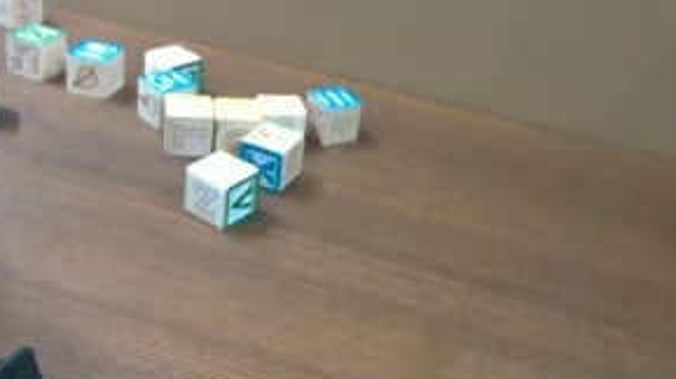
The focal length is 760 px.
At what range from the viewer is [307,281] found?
1.357 feet

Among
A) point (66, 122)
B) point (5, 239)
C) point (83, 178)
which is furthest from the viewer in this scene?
point (66, 122)

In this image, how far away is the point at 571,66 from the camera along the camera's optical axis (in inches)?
23.40

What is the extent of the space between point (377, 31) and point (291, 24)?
0.251 feet

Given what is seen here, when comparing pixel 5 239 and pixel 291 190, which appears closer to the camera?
pixel 5 239

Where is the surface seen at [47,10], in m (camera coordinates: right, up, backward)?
(-0.261, 0.164, -0.702)

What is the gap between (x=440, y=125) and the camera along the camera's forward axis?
59.7cm

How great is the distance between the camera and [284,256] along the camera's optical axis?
1.409ft

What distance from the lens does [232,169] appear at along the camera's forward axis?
1.440 ft

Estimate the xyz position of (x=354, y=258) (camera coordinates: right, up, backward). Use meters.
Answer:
(0.011, -0.038, -0.435)

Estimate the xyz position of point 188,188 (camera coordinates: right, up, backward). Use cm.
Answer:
(-8.4, 0.2, -44.5)

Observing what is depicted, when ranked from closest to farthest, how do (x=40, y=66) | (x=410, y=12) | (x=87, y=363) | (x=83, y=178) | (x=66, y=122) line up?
(x=87, y=363), (x=83, y=178), (x=66, y=122), (x=40, y=66), (x=410, y=12)

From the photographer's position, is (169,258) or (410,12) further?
(410,12)

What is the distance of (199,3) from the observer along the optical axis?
66.3 centimetres

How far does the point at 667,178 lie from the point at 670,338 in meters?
0.197

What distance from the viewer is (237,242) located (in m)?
0.434

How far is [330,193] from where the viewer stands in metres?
0.491

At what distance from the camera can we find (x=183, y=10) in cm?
67.1

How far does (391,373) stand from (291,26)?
14.55 inches

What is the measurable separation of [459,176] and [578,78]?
152 millimetres

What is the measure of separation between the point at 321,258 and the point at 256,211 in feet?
0.181

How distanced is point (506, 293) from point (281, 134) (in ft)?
0.560

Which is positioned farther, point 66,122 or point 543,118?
point 543,118
